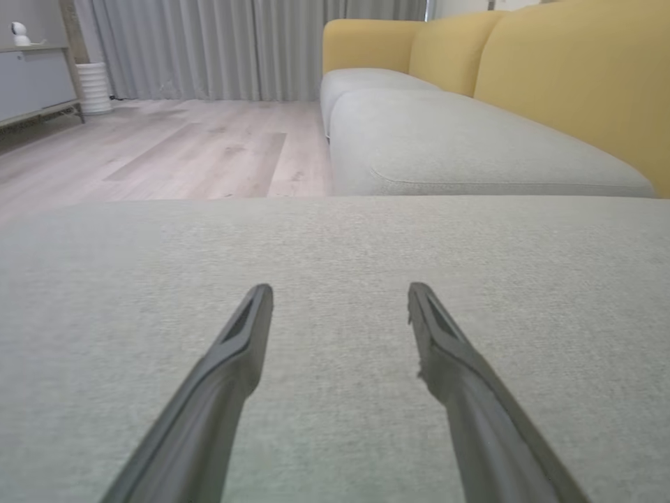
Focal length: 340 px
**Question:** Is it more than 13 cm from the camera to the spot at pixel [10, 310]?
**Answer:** Yep

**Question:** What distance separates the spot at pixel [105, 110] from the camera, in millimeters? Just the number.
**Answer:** 2712

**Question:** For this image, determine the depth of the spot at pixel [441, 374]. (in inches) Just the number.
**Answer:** 3.1

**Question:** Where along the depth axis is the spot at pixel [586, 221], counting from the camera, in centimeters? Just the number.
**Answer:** 32.6

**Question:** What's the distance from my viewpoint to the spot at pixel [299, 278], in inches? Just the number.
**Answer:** 9.4

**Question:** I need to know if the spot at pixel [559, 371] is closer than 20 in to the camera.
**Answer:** Yep

